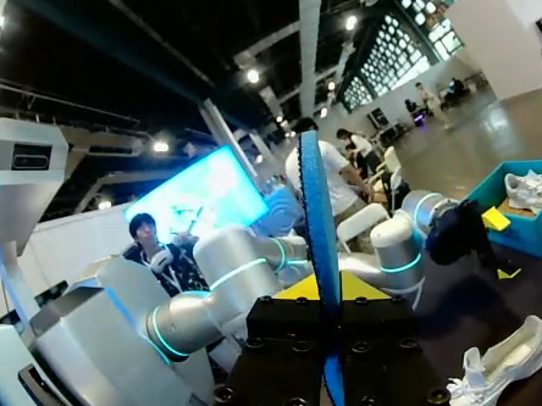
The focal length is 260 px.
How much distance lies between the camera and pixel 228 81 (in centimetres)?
631.6

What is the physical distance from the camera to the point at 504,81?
3.353 m

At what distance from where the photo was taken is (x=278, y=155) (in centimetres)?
736.7

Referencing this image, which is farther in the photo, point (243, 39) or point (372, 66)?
point (372, 66)

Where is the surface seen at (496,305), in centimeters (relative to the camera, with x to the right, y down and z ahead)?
(54.2, 28.9, 42.7)

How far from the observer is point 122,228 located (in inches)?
113.24

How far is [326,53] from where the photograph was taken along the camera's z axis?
22.362ft

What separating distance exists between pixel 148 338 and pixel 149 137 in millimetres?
6502

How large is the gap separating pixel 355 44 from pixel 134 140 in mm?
7061

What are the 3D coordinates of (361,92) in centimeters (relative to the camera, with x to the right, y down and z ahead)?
(271.9, -345.8, 707.8)

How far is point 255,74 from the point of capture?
6.418 m

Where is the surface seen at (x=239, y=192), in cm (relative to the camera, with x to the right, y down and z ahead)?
(-24.9, -8.3, 203.7)

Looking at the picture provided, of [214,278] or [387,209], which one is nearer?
[214,278]

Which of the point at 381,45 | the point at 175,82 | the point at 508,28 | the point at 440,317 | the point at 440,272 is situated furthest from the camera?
the point at 381,45

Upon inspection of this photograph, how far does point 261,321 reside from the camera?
0.082m

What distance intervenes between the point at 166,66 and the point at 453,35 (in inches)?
277.92

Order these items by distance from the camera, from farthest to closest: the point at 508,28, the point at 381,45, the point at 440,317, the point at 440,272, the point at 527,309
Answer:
1. the point at 381,45
2. the point at 508,28
3. the point at 440,272
4. the point at 440,317
5. the point at 527,309

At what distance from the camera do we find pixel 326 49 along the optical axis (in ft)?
22.030

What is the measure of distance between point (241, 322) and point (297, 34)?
7081mm

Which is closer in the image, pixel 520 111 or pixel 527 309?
pixel 527 309

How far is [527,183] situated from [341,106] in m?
7.603

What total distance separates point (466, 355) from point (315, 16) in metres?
6.949

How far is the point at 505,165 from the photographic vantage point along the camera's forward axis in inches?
26.32
